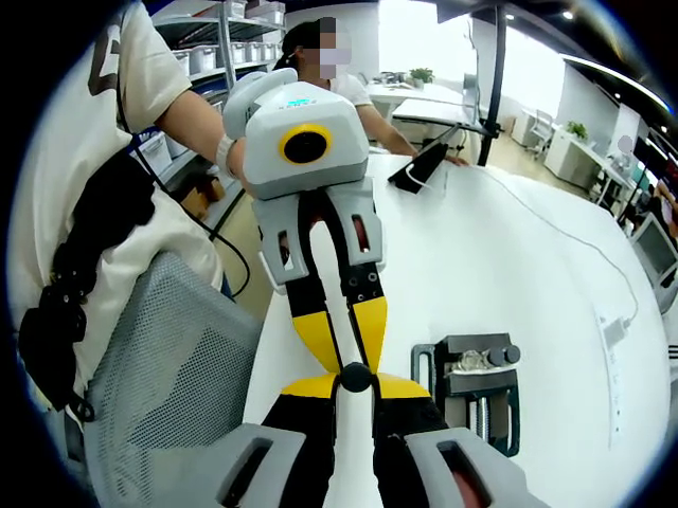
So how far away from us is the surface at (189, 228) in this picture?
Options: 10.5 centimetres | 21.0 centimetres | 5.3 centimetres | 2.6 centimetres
21.0 centimetres
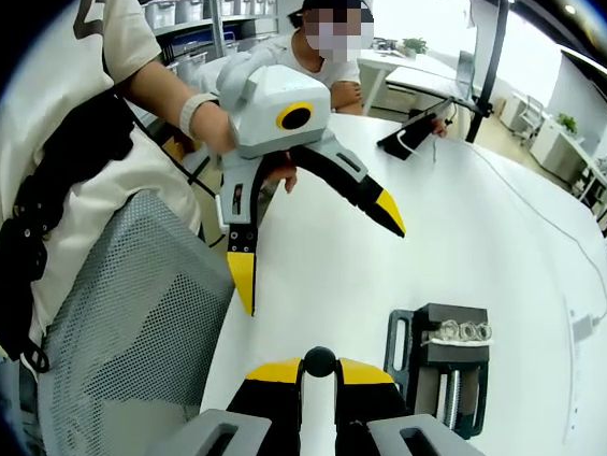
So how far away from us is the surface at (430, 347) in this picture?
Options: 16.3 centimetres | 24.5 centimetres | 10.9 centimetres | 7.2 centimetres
16.3 centimetres
